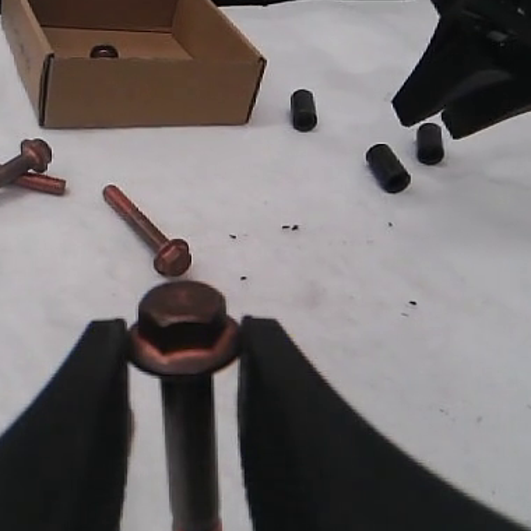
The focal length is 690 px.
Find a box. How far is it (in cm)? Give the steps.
Location: (187, 70)
Endpoints: (10, 44), (250, 44)
Apparent span = 250 - 10 = 240 px
Actual span ≈ 16.6 cm
Distance from the camera = focal length × actual span / apparent span = 690 × 16.6 / 240 = 47.7 cm
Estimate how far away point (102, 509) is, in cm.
8.7
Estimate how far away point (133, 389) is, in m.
0.278
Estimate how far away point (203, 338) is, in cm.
11.1
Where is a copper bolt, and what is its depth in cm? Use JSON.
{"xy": [171, 252], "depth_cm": 32.8}
